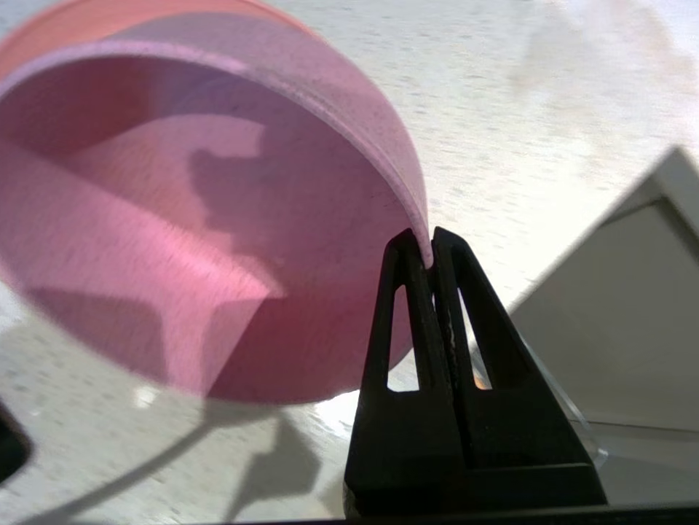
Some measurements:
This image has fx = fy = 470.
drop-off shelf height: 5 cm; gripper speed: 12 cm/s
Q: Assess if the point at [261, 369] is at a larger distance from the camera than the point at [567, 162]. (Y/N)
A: N.
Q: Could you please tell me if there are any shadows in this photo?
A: Yes, there are.
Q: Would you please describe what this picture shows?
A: A black gripper is holding the rim of a pink, rounded container above a light speckled surface, with shadows across the scene and a grey, angular object off to the right.
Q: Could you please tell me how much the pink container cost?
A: I'm sorry, but the photo can't tell me what it cost.
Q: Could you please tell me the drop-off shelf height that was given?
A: It's 5 cm.
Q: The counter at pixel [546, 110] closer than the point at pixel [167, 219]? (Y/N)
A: N.
